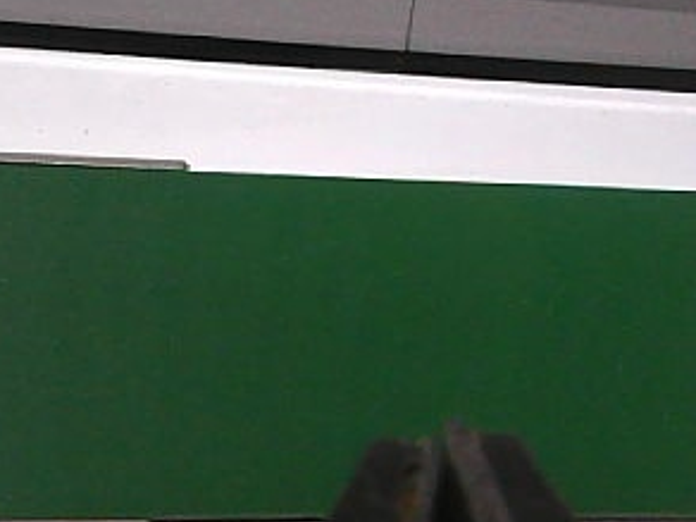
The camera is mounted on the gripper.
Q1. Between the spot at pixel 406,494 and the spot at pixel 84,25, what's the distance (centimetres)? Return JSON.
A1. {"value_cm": 53.1}

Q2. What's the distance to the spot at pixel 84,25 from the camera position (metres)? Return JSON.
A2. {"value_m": 0.598}

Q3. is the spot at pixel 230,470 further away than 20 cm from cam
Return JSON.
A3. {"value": true}

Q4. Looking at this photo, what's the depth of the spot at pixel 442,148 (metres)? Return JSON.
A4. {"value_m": 0.566}

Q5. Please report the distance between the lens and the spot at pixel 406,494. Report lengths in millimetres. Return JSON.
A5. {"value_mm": 105}

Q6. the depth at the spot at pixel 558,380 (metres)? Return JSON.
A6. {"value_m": 0.361}

